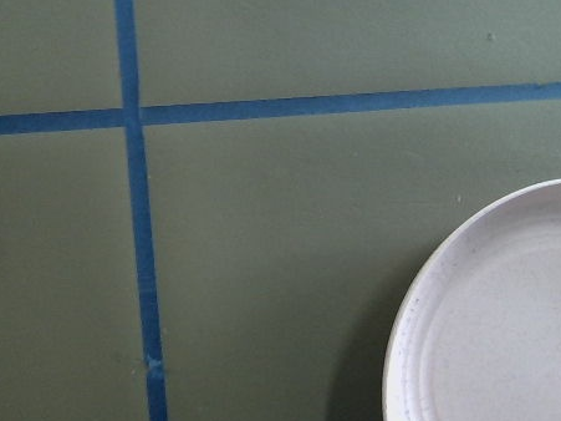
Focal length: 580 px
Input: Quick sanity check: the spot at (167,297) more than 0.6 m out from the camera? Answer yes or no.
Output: no
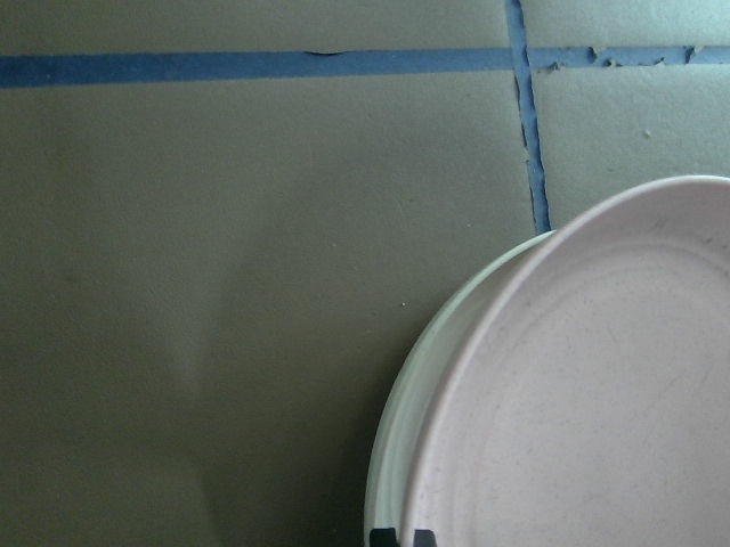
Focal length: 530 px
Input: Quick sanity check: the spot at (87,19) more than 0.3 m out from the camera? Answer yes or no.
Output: no
